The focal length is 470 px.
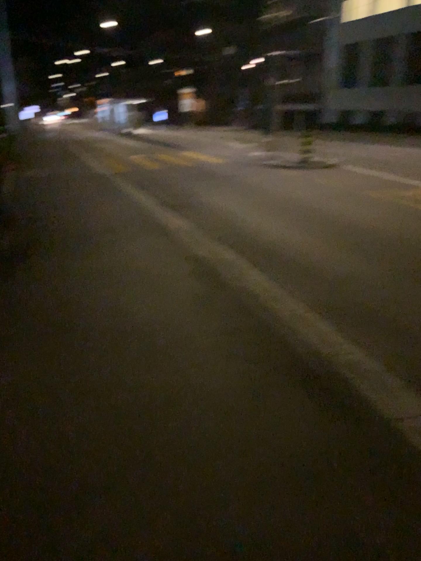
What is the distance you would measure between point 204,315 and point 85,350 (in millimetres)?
1045

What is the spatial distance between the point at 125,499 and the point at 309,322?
90.5 inches

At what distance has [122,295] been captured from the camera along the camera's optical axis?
13.5 ft

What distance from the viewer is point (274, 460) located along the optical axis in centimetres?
218

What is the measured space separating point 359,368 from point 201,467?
4.74ft

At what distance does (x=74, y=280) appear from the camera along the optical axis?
443cm

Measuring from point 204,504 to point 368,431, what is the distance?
0.99 meters

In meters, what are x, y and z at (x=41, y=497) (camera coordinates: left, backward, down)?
(0.68, -1.92, 0.91)

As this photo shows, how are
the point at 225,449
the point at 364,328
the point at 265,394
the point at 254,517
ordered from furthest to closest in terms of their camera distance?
1. the point at 364,328
2. the point at 265,394
3. the point at 225,449
4. the point at 254,517

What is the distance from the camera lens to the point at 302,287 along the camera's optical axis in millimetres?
4621

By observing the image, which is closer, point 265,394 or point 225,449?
point 225,449

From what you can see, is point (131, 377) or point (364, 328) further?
point (364, 328)

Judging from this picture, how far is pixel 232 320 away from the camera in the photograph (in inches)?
147

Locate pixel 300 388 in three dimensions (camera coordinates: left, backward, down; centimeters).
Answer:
(-54, -278, 67)

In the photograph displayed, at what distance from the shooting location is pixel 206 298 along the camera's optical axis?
419 centimetres

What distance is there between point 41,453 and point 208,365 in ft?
3.82

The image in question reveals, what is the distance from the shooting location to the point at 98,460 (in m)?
2.13

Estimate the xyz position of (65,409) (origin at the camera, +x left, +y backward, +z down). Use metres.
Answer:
(0.76, -2.49, 0.72)

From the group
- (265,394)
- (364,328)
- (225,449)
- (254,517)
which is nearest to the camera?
(254,517)

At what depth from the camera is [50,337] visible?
10.8 ft

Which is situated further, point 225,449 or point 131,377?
point 131,377

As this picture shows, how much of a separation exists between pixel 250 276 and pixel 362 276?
1.19 meters

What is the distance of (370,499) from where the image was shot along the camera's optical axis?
6.46ft
